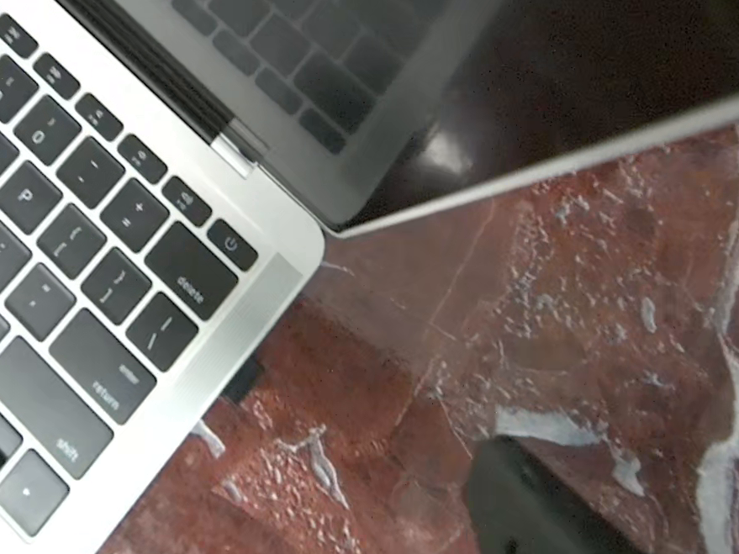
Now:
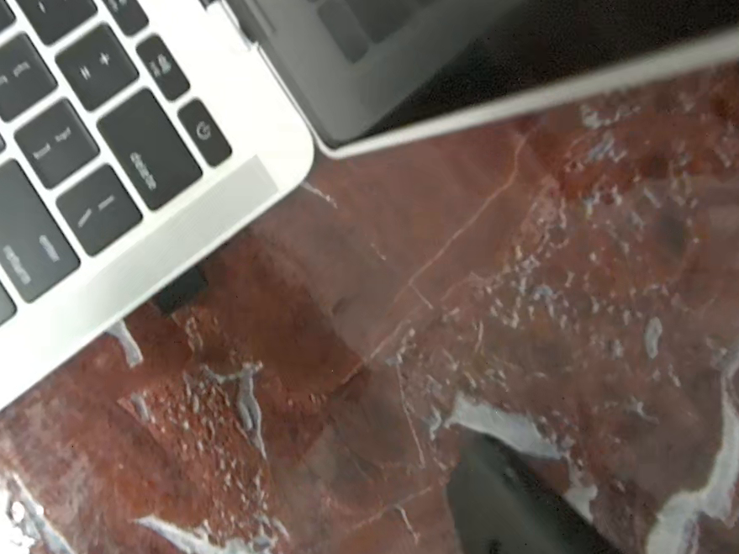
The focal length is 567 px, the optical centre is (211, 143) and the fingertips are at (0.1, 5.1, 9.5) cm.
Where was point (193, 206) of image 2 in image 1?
[237, 308]
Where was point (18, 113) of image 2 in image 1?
[80, 269]
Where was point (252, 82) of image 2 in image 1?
[260, 194]
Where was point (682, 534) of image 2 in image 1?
[725, 482]
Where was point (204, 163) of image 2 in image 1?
[238, 269]
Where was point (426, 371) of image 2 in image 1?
[464, 395]
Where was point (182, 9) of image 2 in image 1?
[191, 150]
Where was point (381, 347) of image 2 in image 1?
[421, 384]
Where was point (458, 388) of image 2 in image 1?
[495, 403]
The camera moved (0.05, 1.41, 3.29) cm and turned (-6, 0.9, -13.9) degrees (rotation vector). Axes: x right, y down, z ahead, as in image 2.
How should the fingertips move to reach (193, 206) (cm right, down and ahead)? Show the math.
Same point in image 1: (237, 308)
Lens distortion: small, but non-square pixels can throw off triangulation
Depth ≈ 14.4 cm
Right of the camera = (x - centre x) · depth / focal length = (193 - 211) · 14.4 / 567 = -0.5 cm
Down from the camera = (y - centre y) · depth / focal length = (206 - 143) · 14.4 / 567 = 1.6 cm
Offset = (right, down, depth) - fingertips = (-0.5, 1.6, 14.4) - (0.1, 5.1, 9.5) = (-0.6, -3.5, 4.9) cm
Would the fingertips close on that exact spot? no
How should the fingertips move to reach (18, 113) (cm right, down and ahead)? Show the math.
Same point in image 1: (80, 269)
Lens distortion: small, but non-square pixels can throw off triangulation
Depth ≈ 14.3 cm
Right of the camera = (x - centre x) · depth / focal length = (18 - 211) · 14.3 / 567 = -4.9 cm
Down from the camera = (y - centre y) · depth / focal length = (113 - 143) · 14.3 / 567 = -0.8 cm
Offset = (right, down, depth) - fingertips = (-4.9, -0.8, 14.3) - (0.1, 5.1, 9.5) = (-5.0, -5.9, 4.8) cm
Would the fingertips close on that exact spot? no
